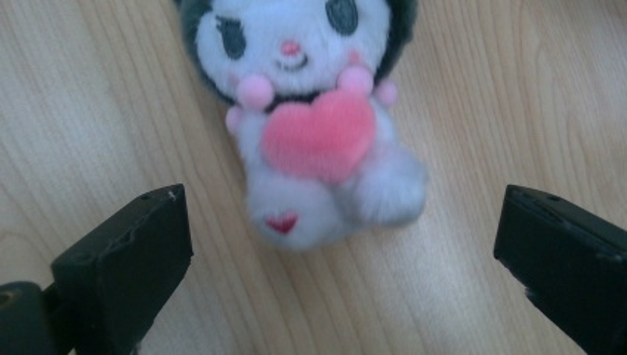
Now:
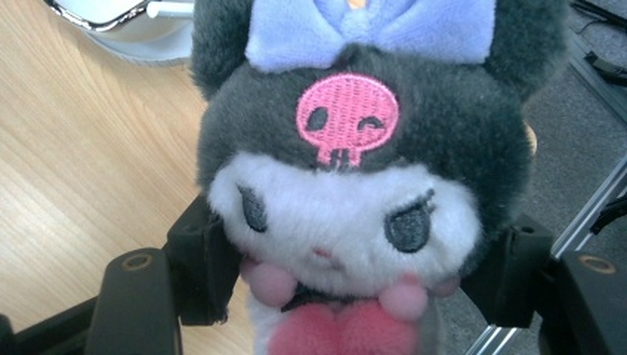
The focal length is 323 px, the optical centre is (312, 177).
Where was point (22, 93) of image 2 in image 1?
out of view
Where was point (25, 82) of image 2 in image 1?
out of view
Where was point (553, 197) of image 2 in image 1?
out of view
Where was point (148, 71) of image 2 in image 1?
out of view
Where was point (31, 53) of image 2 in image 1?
out of view
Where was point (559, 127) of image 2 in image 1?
out of view
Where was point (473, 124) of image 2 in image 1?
out of view
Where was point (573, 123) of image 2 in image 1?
out of view
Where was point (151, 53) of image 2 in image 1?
out of view
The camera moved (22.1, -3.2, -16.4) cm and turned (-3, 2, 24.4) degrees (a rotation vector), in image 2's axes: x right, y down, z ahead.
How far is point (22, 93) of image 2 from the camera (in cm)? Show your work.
Match in image 1: out of view, so can't triangulate
Depth: about 29.4 cm
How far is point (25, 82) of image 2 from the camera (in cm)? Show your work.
Match in image 1: out of view, so can't triangulate
Depth: about 29.4 cm
